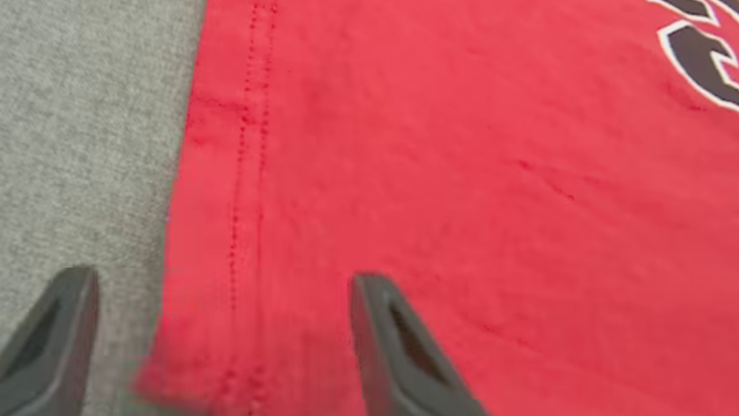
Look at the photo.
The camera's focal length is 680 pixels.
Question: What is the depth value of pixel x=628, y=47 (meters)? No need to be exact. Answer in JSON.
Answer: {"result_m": 0.22}

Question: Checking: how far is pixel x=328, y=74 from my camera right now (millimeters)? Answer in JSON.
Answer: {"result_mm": 158}

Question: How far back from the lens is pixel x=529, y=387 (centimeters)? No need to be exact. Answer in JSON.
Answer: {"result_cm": 14}

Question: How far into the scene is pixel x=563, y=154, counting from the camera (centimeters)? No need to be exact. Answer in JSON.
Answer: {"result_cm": 18}

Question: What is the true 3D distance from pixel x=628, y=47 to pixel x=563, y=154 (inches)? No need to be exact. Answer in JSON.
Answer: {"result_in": 2}

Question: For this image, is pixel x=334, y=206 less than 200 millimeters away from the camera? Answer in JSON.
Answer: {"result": true}

